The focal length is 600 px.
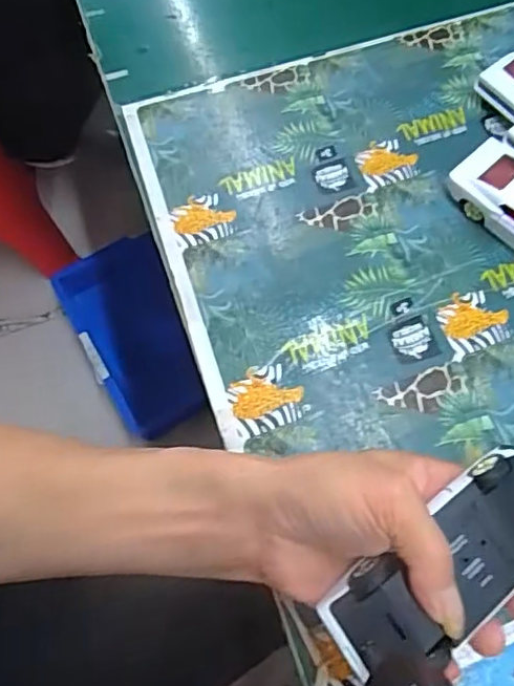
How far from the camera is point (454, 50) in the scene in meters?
0.477

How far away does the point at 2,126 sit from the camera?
1069mm

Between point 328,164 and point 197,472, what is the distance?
25.2 centimetres

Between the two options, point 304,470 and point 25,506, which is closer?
point 304,470

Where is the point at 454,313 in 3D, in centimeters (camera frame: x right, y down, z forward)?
(13.2, -2.0, 39.2)

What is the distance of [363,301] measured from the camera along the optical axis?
0.402 meters

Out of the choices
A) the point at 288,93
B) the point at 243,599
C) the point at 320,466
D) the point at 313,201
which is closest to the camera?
the point at 320,466

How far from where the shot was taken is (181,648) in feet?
1.799

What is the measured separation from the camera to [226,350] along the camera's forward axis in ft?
1.307

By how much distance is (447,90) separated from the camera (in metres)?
0.460

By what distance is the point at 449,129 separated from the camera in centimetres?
44.7

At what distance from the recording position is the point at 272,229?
430mm

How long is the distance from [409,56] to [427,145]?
97 millimetres

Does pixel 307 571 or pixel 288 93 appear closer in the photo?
pixel 307 571

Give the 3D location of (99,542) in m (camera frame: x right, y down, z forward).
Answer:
(-0.076, 0.096, 0.325)

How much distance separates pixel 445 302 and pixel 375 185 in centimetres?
10.7

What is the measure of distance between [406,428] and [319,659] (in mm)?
128

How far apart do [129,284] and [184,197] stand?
2.686 feet

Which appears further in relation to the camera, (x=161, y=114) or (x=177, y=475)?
(x=161, y=114)

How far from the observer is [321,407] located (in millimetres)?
379

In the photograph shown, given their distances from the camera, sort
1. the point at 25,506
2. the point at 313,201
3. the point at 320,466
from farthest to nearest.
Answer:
the point at 313,201
the point at 25,506
the point at 320,466

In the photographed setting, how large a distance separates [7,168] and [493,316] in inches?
39.68

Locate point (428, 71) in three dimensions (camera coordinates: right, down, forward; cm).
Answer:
(14.2, -22.6, 46.8)
